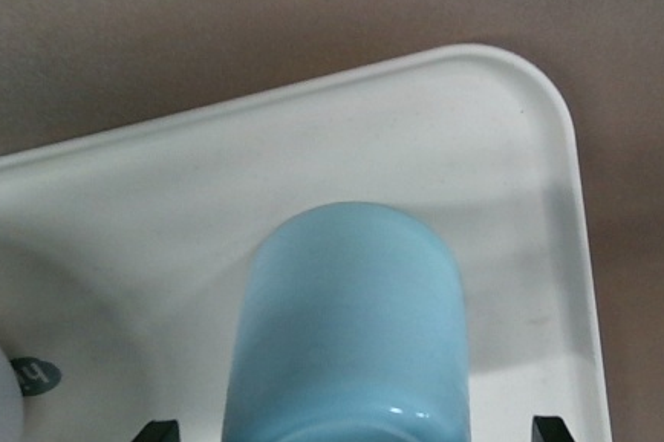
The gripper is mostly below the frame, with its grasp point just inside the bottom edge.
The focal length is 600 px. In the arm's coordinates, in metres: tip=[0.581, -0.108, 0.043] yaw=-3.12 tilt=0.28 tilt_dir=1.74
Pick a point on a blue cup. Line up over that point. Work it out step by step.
Blue cup: pixel (346, 383)
Going straight down, the gripper lands at: (359, 429)
Error right in the image ~ 0.000 m
Error up in the image ~ 0.039 m
Image right, in the arm's axes = (cos(yaw), sin(yaw)) = (cos(-3.12), sin(-3.12)) = (-1.000, -0.022)
Image up, in the arm's axes = (-sin(yaw), cos(yaw)) = (0.022, -1.000)
Move = error right * image right + error up * image up = 0.000 * (-1.000, -0.022) + 0.039 * (0.022, -1.000) = (0.001, -0.039) m
Goal = tip + move = (0.581, -0.108) + (0.001, -0.039) = (0.582, -0.147) m
Distance to move = sqrt(0.001**2 + (-0.039)**2) = 0.039 m
Lined up before the move (within 0.02 m)? 0.039 >= 0.02, so no
